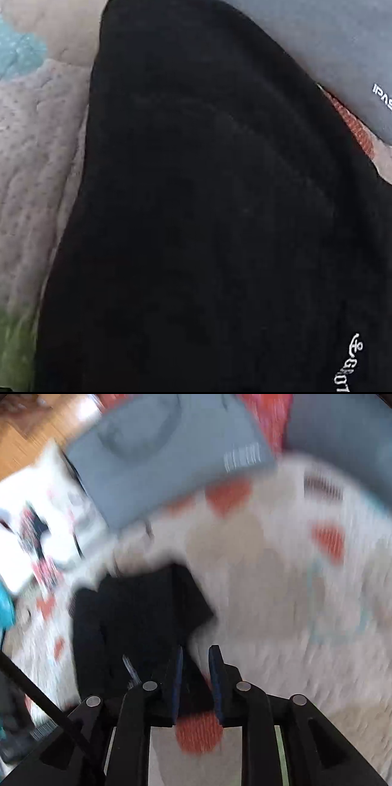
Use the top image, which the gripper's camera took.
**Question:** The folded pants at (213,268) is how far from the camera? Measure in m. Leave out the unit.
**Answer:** 0.121

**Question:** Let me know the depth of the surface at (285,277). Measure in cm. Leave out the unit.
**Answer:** 14.5

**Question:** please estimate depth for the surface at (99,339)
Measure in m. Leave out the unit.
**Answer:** 0.095

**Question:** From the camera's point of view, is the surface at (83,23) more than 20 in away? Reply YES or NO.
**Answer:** NO

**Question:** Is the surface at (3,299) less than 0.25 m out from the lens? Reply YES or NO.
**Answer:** YES

